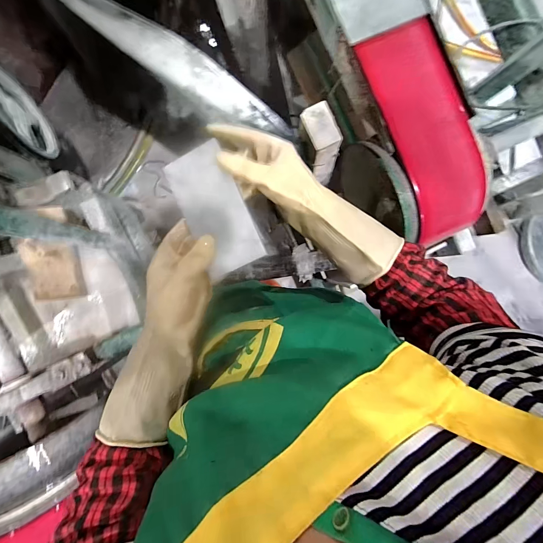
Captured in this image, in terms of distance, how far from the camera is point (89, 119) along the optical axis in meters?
1.219

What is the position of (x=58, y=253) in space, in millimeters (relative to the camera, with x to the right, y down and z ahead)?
(-540, -45, 760)

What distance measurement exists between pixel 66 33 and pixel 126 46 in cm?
66.8

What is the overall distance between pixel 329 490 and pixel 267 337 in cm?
13.8

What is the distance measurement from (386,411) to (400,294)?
185 mm

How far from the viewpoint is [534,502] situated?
0.148 metres

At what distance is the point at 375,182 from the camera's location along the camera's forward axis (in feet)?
2.495

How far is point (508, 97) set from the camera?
933 millimetres

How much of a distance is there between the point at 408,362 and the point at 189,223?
0.275 metres

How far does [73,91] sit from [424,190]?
1.434 m

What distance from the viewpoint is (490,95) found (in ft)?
2.856

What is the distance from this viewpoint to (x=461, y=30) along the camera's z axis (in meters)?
0.991

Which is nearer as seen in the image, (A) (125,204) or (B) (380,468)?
(B) (380,468)

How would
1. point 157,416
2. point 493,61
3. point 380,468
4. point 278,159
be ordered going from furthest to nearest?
1. point 493,61
2. point 278,159
3. point 157,416
4. point 380,468

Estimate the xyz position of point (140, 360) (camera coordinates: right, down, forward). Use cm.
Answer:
(-13.9, 9.4, 31.9)

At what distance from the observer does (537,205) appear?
1225 mm

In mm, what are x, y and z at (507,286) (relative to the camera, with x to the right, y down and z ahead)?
(1046, 65, 1328)

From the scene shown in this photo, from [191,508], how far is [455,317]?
0.897 feet

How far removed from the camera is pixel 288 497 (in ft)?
0.609

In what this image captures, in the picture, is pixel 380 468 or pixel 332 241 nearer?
pixel 380 468

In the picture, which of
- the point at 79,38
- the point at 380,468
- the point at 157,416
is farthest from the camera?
the point at 79,38

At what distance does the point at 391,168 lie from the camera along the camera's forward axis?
0.549 m
